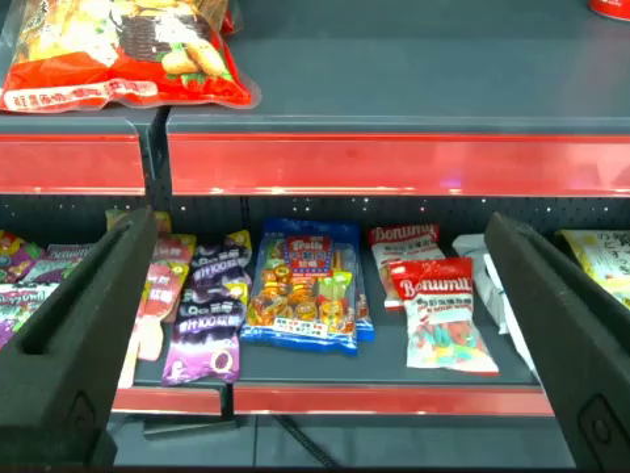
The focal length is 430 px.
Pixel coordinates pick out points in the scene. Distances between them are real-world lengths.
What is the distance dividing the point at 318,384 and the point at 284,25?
0.432 metres

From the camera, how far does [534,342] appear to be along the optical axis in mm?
108

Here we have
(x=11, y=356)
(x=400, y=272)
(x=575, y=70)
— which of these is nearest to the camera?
(x=11, y=356)

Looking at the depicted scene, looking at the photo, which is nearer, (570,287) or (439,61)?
(570,287)

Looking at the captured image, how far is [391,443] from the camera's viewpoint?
896 millimetres

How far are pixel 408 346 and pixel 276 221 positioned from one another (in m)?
0.293

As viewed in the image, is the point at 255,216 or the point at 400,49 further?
the point at 255,216

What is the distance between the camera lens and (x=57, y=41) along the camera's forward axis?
28.5 cm

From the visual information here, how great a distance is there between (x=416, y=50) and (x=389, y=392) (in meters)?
0.416

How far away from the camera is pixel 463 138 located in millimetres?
280

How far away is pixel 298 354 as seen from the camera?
1.974ft

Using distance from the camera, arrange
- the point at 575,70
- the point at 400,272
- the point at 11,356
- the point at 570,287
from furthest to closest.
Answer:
the point at 400,272, the point at 575,70, the point at 570,287, the point at 11,356

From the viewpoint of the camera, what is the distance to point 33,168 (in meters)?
0.287

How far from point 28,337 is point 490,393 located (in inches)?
23.89

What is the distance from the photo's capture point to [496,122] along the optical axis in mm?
286

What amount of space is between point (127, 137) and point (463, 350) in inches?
20.18

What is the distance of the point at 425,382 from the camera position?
1.886 feet

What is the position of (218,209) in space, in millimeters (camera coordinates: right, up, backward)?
(-164, 45, -727)

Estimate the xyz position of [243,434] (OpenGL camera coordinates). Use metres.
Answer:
(-0.150, -0.414, -0.886)

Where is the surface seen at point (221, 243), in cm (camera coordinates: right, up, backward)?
(-16.1, -1.3, -73.2)

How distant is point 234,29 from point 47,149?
0.652 ft

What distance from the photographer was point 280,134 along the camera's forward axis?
0.914ft

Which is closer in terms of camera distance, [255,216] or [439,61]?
[439,61]
